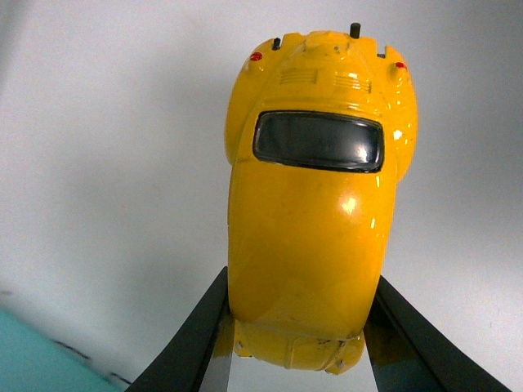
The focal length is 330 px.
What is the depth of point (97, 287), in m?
0.239
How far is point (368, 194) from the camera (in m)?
0.070
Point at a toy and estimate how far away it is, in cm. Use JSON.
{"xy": [322, 122], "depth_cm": 7.0}
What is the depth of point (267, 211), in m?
0.072
